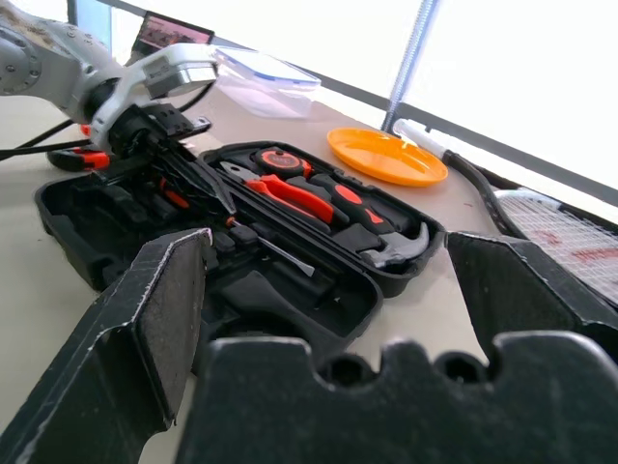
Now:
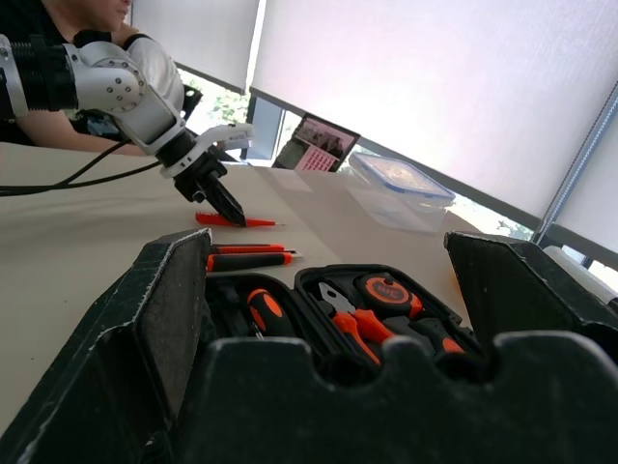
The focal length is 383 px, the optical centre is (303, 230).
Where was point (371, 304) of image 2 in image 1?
[271, 170]
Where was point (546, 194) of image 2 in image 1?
[390, 76]
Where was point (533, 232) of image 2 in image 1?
[385, 112]
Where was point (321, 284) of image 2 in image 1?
[222, 163]
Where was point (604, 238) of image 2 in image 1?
[435, 108]
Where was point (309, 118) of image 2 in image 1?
[152, 17]
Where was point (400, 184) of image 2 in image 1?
[269, 72]
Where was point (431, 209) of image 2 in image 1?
[299, 95]
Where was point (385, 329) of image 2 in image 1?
[290, 186]
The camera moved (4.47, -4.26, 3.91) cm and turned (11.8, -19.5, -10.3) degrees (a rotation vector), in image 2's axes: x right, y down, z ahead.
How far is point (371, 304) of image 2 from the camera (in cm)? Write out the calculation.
In image 1: (271, 170)
Lens distortion: small
Corrected for the turn = (271, 170) rotated by (-11.8, 19.5, 10.3) degrees = (407, 256)
Shift in y = 256 - 304 = -48 px
Pixels from centre = 256 - 230 = 26 px
Depth = (focal length * move down - pixels from centre * move ahead) / shift = (383 * (-4.26) - 26 * 3.91) / (-48) = (-1631.58 - 101.66) / (-48) = -1733.24 / (-48) = 36.1 cm
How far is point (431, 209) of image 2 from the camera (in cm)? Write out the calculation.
In image 1: (299, 95)
Lens distortion: small
Corrected for the turn = (299, 95) rotated by (-11.8, 19.5, 10.3) degrees = (449, 187)
Shift in y = 187 - 209 = -22 px
Pixels from centre = 187 - 230 = -43 px
Depth = (focal length * move down - pixels from centre * move ahead) / shift = (383 * (-4.26) - (-43) * 3.91) / (-22) = (-1631.58 - (-168.13)) / (-22) = -1463.45 / (-22) = 66.5 cm
